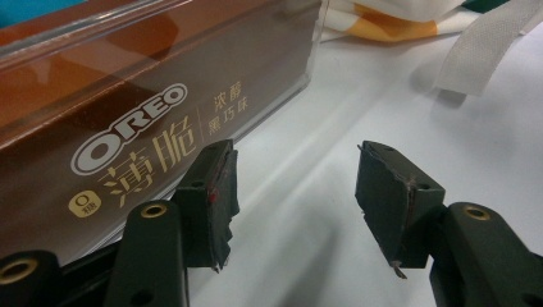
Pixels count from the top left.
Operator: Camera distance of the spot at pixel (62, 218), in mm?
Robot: Estimated at 82 mm.
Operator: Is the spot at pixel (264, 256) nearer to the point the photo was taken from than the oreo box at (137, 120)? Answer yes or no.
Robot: no
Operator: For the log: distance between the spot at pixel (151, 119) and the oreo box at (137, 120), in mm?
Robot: They're about 5 mm apart.
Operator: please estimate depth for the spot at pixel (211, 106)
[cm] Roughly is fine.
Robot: Close to 11 cm.
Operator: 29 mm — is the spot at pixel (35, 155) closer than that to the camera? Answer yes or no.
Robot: no
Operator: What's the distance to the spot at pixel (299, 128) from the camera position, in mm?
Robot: I'd estimate 155 mm.
